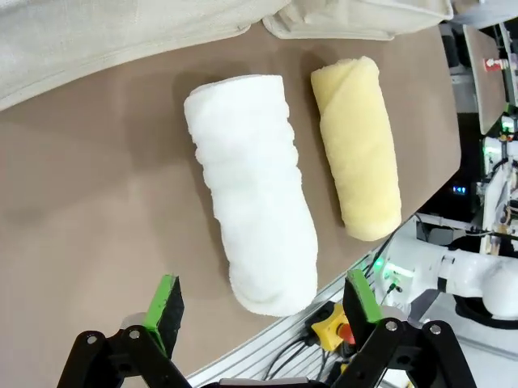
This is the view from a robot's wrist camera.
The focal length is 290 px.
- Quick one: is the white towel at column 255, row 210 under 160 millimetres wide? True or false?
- true
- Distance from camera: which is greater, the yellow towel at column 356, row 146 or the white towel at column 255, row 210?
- the yellow towel
